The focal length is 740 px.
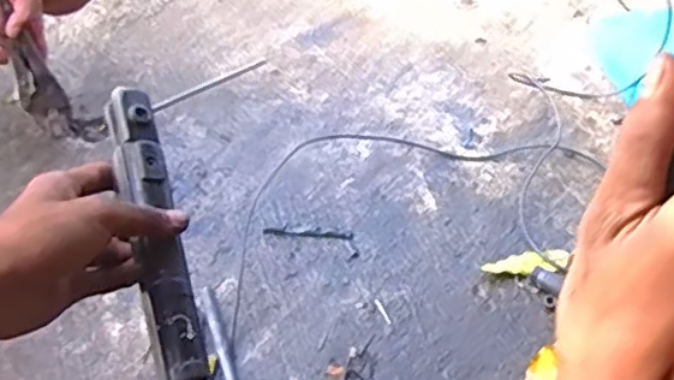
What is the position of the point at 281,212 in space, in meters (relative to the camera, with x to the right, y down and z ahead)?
(-0.071, 0.030, 0.979)

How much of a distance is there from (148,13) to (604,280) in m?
1.223

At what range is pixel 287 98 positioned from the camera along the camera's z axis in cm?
114.1

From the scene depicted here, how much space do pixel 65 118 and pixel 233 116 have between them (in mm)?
242

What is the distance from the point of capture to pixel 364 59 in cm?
122.1

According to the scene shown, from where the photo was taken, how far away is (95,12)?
1.347 meters

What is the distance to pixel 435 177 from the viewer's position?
102.9 centimetres

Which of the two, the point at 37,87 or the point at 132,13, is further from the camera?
the point at 132,13

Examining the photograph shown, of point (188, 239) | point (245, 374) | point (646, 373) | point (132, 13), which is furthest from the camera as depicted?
point (132, 13)

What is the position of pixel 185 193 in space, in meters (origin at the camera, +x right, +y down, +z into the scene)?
(-0.200, 0.005, 1.003)

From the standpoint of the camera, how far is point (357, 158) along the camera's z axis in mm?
1048

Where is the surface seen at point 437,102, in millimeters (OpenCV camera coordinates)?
(154, -131, 1131)

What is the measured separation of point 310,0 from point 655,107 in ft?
3.879

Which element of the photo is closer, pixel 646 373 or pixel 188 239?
pixel 646 373

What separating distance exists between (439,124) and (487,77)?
0.140 metres

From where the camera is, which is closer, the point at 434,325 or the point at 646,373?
the point at 646,373

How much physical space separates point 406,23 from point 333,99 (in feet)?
0.872

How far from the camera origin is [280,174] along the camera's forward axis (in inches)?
39.98

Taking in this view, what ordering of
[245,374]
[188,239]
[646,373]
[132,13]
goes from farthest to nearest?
[132,13] → [188,239] → [245,374] → [646,373]

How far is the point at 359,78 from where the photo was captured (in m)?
1.178

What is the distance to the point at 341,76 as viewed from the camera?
1186 millimetres

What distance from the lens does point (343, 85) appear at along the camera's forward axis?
1.168 m

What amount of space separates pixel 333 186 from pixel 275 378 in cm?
29.0
